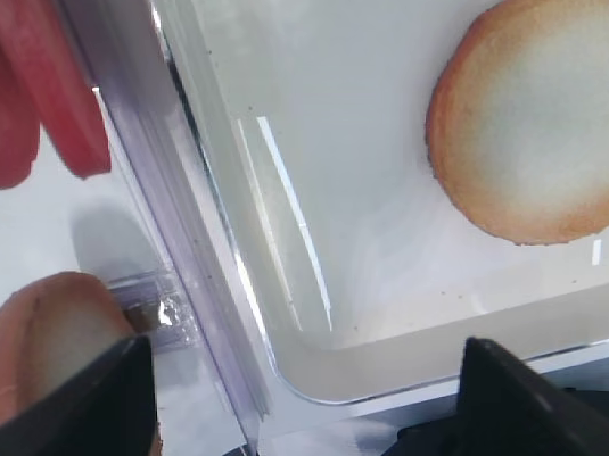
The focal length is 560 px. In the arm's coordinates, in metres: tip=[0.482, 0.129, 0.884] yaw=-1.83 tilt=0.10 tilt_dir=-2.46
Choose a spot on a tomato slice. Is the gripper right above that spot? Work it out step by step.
Tomato slice: pixel (18, 9)
Spot straight below the gripper: (282, 193)
Gap right in the picture: about -0.053 m
Gap up in the picture: about 0.070 m
Picture right, in the arm's axes = (cos(yaw), sin(yaw)) = (cos(-1.83), sin(-1.83)) = (-0.256, -0.967)
Picture up, in the arm's axes = (-sin(yaw), cos(yaw)) = (0.967, -0.256)
Move = gap right * picture right + gap up * picture up = -0.053 * (-0.256, -0.967) + 0.070 * (0.967, -0.256) = (0.081, 0.033) m
New position = tip + move = (0.482, 0.129) + (0.081, 0.033) = (0.563, 0.162) m
Length of the move = sqrt(0.081^2 + 0.033^2) = 0.087 m
Lined up (within 0.02 m)? 0.087 >= 0.02, so no
